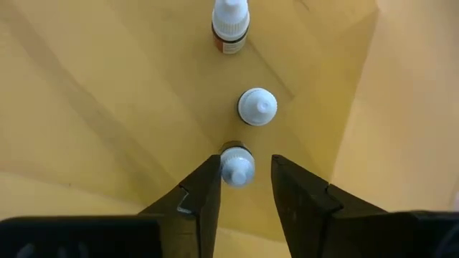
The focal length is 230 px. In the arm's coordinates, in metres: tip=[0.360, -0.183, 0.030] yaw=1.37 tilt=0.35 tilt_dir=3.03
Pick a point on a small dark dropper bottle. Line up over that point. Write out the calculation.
Small dark dropper bottle: pixel (236, 165)
Spot straight below the gripper: (250, 167)
Gap right in the image ≈ -0.006 m
Gap up in the image ≈ 0.002 m
Image right, in the arm's axes = (cos(yaw), sin(yaw)) = (cos(1.37), sin(1.37)) = (0.199, 0.980)
Image up, in the arm's axes = (-sin(yaw), cos(yaw)) = (-0.980, 0.199)
Move = gap right · image right + gap up · image up = -0.006 · (0.199, 0.980) + 0.002 · (-0.980, 0.199) = (-0.003, -0.005) m
New position = tip + move = (0.360, -0.183) + (-0.003, -0.005) = (0.357, -0.188) m
Length of the move = √((-0.003)² + (-0.005)²) = 0.006 m
Already lined up (within 0.02 m)? 0.006 < 0.02, so yes
